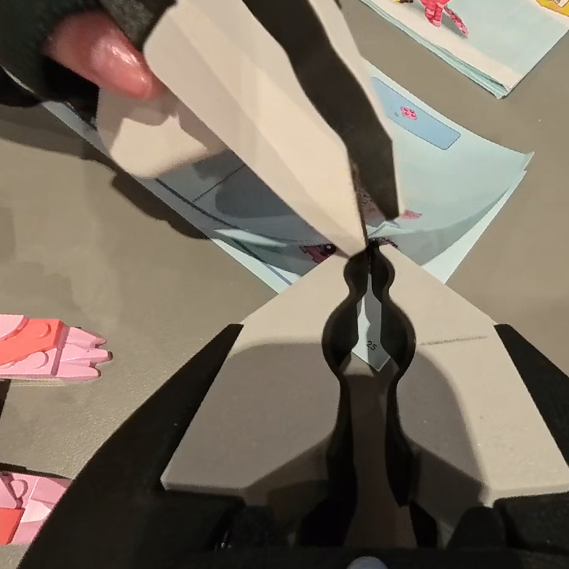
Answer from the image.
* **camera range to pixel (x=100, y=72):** 0.106 m
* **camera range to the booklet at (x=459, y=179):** 0.191 m
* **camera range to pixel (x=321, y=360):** 0.087 m
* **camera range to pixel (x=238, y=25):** 0.093 m
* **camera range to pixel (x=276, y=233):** 0.173 m
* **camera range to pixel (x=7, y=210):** 0.178 m
